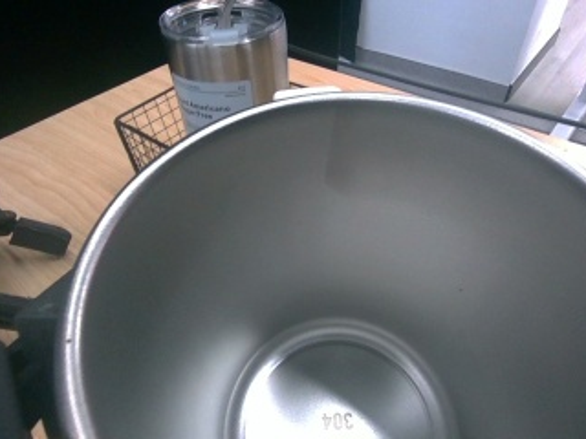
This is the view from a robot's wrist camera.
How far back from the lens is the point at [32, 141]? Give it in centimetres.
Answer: 49 centimetres
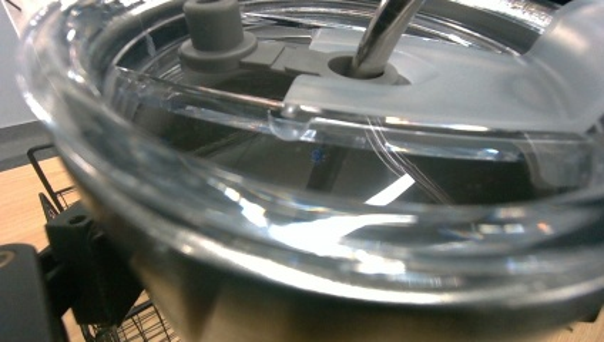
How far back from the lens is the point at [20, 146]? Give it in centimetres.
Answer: 145 centimetres
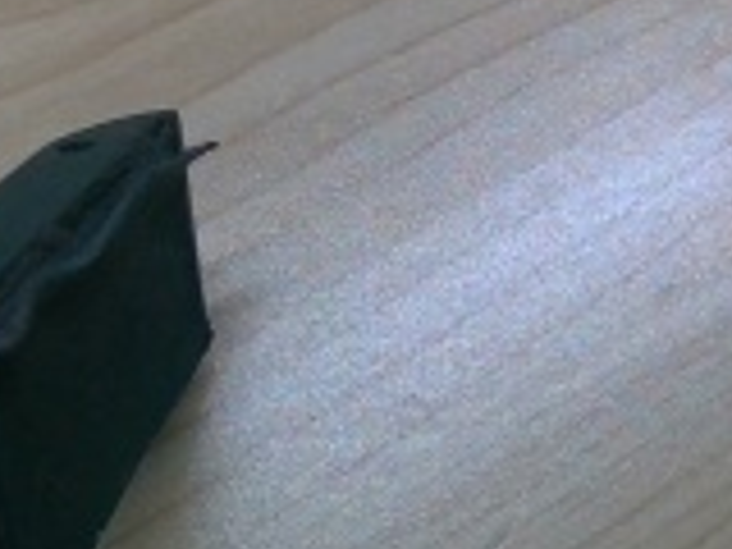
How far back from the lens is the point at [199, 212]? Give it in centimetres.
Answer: 12 centimetres
